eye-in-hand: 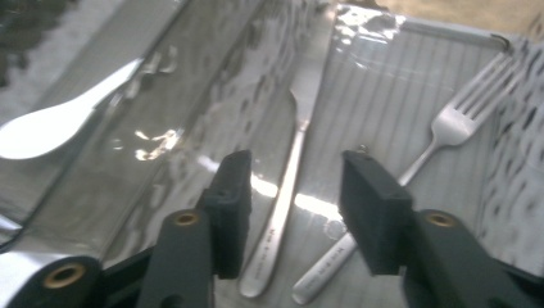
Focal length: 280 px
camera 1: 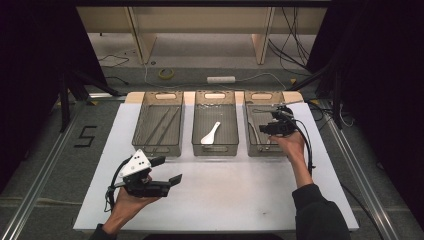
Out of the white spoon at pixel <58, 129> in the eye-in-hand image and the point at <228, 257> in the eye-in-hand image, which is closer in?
the point at <228, 257> in the eye-in-hand image

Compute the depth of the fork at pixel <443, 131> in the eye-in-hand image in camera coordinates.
18.3 cm

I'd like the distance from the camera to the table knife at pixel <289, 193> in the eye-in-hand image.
17.8 cm

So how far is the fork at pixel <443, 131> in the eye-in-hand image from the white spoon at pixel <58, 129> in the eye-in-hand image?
27.1 cm

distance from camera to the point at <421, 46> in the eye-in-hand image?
21.3 cm

